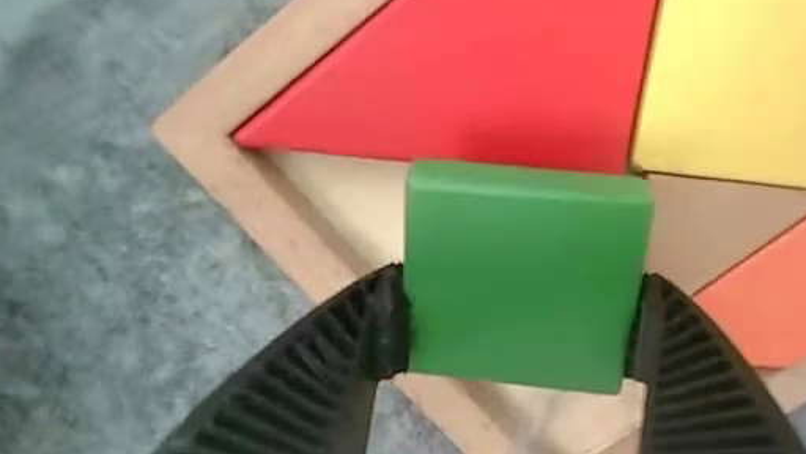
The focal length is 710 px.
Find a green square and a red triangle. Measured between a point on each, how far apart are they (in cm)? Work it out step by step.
Green square: pixel (523, 270), depth ≈ 11.4 cm
Red triangle: pixel (506, 57), depth ≈ 12.1 cm
Difference in the image plane ≈ 3.5 cm
Depth difference = 12.1 − 11.4 = 0.7 cm
Total distance = √(difference in the image plane² + depth difference²) = √(3.5² + 0.7²) = 3.6 cm
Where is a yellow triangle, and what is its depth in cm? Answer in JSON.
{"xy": [789, 78], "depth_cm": 12.2}
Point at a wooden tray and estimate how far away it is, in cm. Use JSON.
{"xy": [314, 212], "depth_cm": 13.5}
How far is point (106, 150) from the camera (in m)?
0.137
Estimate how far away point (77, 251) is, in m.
0.143
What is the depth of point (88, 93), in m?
0.133
